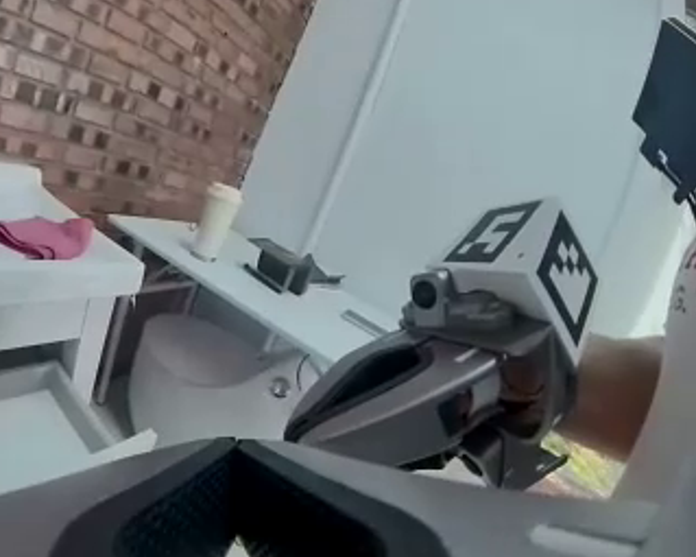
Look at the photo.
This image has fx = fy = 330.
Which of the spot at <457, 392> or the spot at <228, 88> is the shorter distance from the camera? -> The spot at <457, 392>.
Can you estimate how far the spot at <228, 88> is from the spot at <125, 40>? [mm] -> Roughly 534mm.
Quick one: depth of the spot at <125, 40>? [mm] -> Roughly 713mm.
